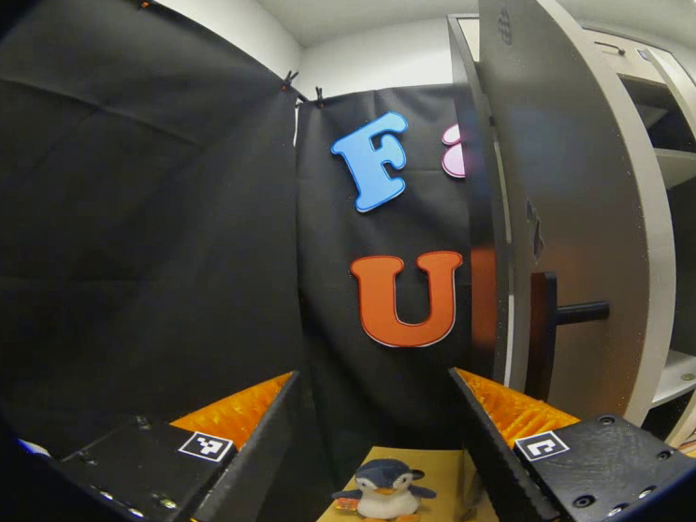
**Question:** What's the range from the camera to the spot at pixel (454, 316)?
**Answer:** about 800mm

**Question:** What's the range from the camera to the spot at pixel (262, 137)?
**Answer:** about 788mm

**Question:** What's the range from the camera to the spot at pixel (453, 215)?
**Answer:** about 829mm

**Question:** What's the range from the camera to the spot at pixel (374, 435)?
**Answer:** about 866mm

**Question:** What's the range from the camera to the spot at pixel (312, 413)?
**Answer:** about 854mm

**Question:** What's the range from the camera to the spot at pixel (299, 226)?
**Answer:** about 935mm

